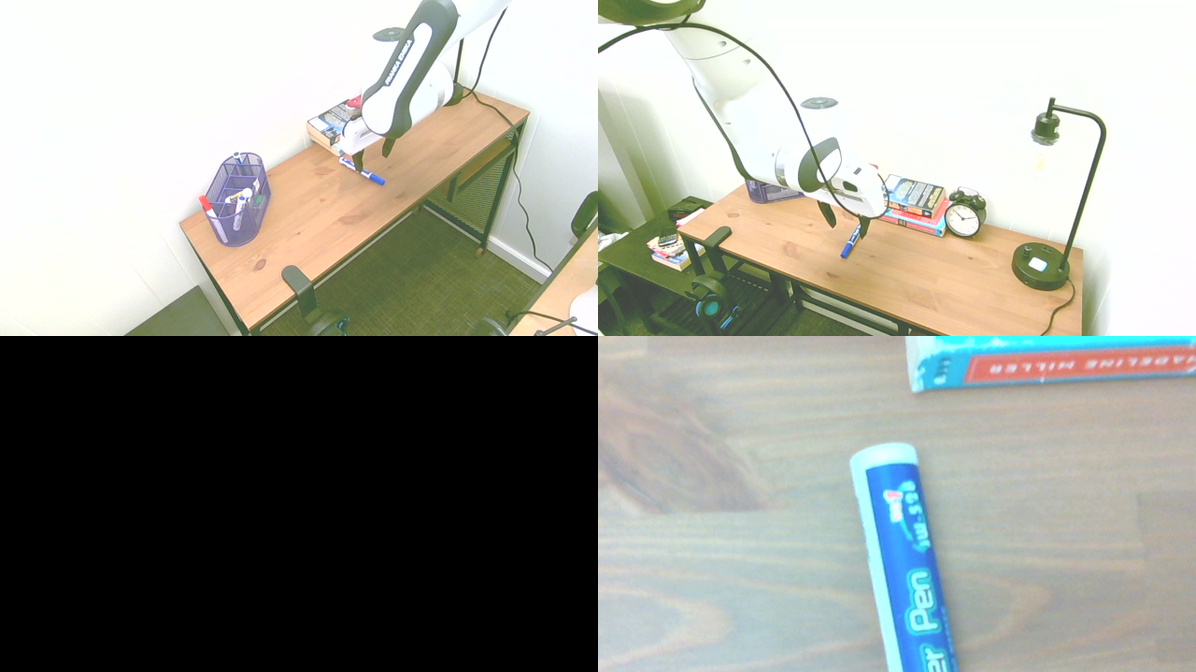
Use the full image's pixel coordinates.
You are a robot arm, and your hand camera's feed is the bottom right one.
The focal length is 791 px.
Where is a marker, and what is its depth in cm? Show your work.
Pixel: (923, 668)
Edges: (887, 669), (955, 655)
Span in the image = sqrt((955 - 887)^2 + (669 - 655)^2) = 69 px
Physical span ≈ 1.7 cm
Depth = focal length * physical span / span in the image = 791 * 1.7 / 69 = 19.5 cm
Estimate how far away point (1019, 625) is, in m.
0.204
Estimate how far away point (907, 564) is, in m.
0.192
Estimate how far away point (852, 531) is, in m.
0.209
